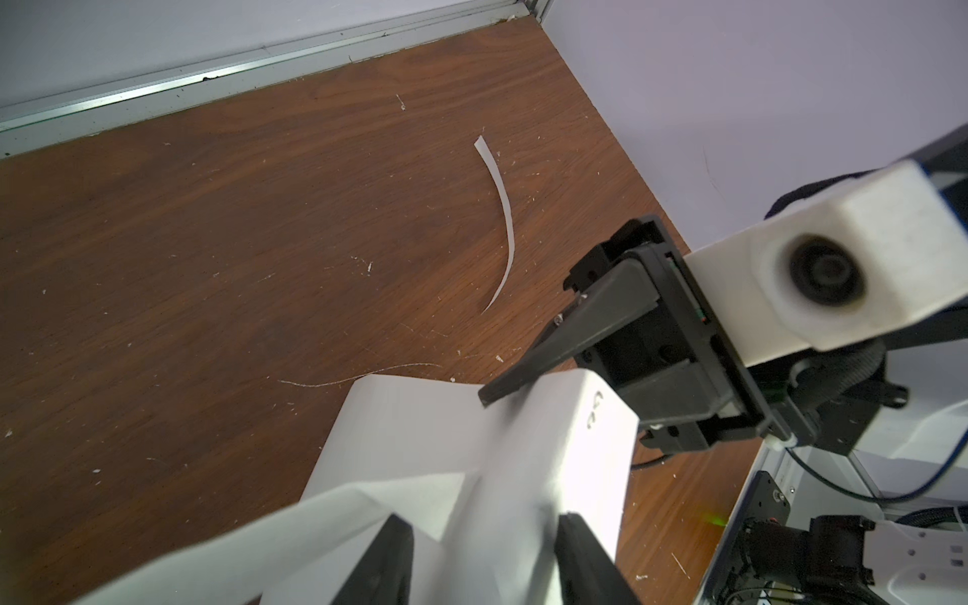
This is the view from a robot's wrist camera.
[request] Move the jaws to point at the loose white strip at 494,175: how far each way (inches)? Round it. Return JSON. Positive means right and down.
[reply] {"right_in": 1, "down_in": -2}
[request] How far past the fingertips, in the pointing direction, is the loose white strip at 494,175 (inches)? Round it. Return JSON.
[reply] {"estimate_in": 16}
